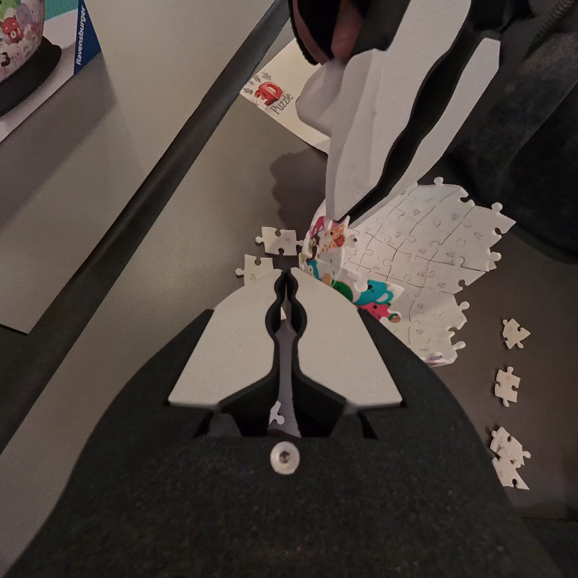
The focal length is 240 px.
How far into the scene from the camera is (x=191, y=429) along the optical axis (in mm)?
57

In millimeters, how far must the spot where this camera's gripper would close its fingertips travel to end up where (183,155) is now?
152

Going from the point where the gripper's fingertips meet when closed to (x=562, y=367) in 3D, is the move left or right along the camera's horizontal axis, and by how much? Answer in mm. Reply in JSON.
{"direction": "right", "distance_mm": 315}

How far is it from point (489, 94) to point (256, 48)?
0.858 ft

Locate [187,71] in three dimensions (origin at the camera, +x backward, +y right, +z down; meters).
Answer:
(-0.229, -0.096, -0.206)

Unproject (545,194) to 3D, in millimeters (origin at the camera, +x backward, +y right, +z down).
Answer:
(-270, 286, -106)

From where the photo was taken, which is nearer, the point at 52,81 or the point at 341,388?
the point at 341,388

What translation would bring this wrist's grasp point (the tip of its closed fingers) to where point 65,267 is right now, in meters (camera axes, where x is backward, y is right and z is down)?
(-0.019, -0.149, -0.005)

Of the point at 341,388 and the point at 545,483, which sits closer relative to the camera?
the point at 341,388

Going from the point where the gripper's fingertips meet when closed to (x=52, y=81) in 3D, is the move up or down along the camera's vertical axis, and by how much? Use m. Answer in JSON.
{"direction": "up", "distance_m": 0.147}

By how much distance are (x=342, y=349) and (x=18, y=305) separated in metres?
0.198

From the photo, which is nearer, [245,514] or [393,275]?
[245,514]

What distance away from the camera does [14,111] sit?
0.169 m

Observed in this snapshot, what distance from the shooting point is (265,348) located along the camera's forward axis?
79 mm

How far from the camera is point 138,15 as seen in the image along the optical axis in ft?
0.747

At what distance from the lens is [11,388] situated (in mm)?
140

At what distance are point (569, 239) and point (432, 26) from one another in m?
0.375

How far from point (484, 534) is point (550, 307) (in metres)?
0.389

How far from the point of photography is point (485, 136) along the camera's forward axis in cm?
24.8

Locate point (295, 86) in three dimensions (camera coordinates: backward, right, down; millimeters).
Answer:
(-265, 7, -222)

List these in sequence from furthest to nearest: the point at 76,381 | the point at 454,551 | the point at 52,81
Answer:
1. the point at 52,81
2. the point at 76,381
3. the point at 454,551

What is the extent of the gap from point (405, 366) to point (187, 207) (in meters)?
0.193

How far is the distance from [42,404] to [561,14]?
1.436 feet

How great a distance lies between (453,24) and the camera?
8.3 cm

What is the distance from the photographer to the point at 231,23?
0.854 ft

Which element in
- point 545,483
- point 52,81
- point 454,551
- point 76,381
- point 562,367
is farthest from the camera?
point 562,367

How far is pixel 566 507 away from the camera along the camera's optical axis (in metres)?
0.232
